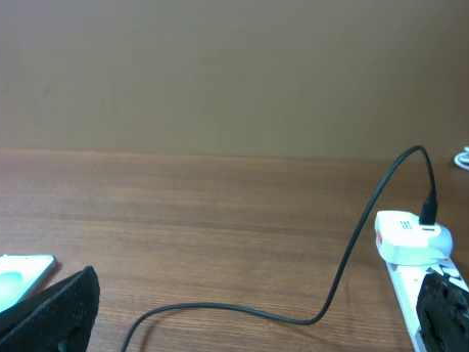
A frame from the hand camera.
- fingertip distance (the phone): 15 inches
